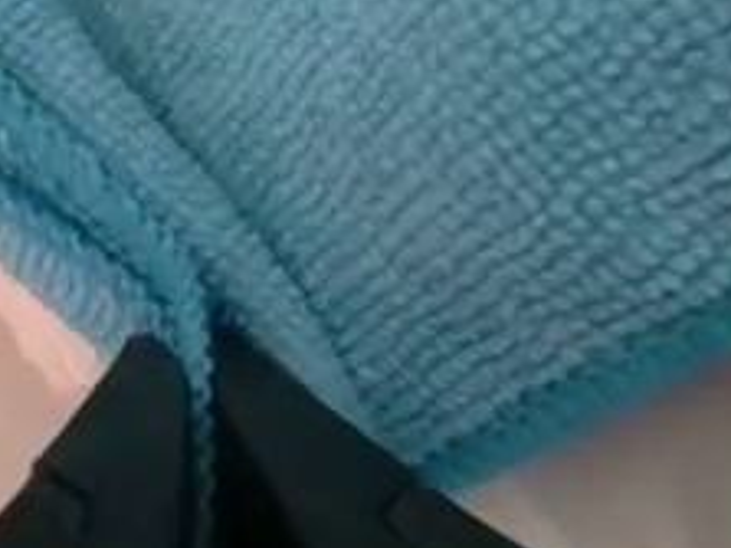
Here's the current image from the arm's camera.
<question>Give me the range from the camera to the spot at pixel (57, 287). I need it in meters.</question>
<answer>0.115</answer>
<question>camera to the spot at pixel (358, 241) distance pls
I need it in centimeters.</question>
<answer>10.2</answer>
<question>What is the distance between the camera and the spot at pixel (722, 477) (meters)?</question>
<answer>0.098</answer>
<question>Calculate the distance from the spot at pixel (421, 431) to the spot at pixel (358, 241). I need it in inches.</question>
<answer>0.7</answer>
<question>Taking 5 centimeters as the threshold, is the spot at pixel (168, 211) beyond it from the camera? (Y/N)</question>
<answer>Y</answer>
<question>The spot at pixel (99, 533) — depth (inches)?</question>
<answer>2.6</answer>
